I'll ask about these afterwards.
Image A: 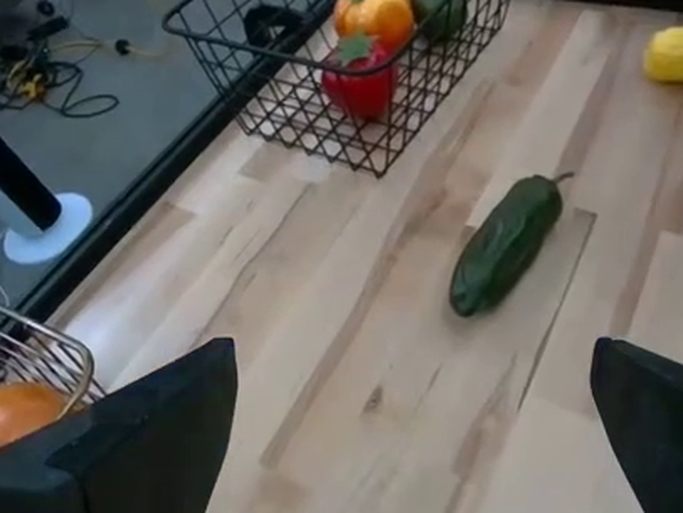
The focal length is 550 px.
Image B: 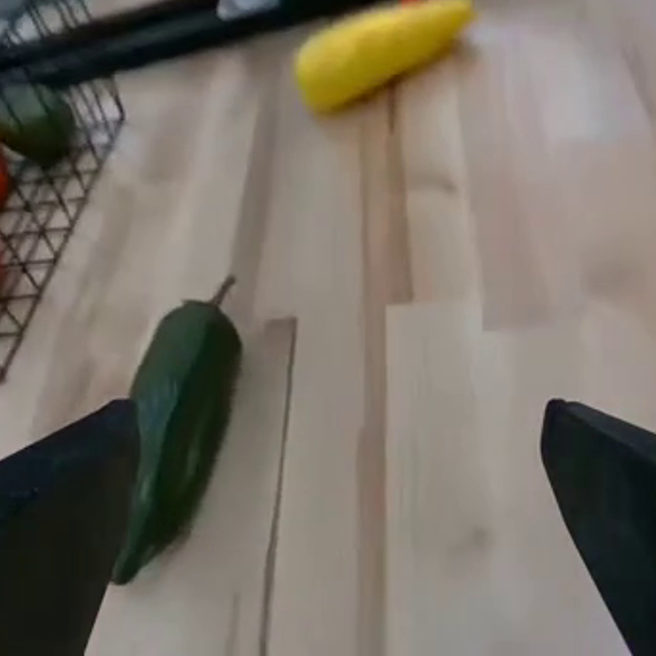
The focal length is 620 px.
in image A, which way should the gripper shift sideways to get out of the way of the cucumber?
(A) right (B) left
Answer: (B) left
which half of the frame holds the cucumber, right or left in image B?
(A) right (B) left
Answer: (B) left
